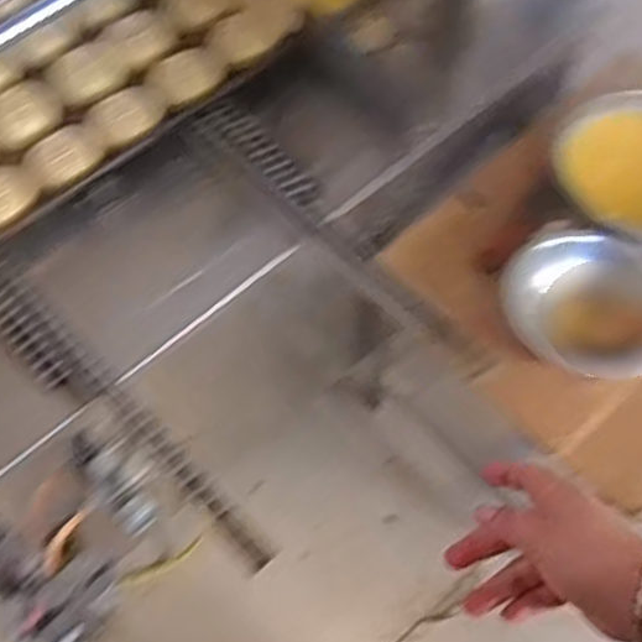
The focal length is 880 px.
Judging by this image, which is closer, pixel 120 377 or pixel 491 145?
pixel 120 377

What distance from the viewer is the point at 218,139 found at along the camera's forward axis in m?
1.031

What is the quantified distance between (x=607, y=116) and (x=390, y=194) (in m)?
0.280

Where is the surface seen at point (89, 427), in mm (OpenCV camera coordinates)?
(-266, 122, 988)

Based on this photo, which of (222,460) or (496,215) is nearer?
(496,215)

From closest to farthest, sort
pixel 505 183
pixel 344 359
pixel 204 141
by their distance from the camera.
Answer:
1. pixel 204 141
2. pixel 505 183
3. pixel 344 359

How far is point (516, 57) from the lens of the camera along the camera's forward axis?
1.191m

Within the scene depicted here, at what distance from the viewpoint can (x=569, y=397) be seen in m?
1.020

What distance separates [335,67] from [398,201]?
193 millimetres

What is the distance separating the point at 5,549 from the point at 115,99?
0.564 metres

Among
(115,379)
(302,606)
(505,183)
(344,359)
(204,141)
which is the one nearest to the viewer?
(115,379)

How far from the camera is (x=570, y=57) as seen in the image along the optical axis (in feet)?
4.127

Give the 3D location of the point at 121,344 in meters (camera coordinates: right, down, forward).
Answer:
(-0.208, 0.025, 0.903)

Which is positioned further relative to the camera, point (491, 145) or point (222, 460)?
point (222, 460)

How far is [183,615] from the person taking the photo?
54.04 inches

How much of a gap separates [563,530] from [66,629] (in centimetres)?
71.9

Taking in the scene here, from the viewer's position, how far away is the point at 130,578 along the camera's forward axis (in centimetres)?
140.2

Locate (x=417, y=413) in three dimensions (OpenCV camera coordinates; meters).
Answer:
(0.163, 0.160, 1.519)

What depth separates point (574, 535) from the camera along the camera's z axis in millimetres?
564

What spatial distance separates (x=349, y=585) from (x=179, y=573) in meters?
0.274

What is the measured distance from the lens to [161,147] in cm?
101.2

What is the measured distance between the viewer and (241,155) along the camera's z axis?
1.010 m

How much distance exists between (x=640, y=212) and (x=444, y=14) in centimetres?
34.8
